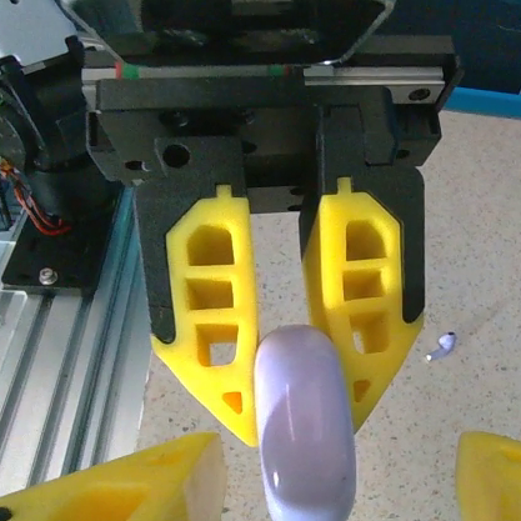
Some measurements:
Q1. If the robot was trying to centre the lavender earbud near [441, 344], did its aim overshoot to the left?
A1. yes

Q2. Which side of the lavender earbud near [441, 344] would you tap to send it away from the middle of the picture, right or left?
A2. left

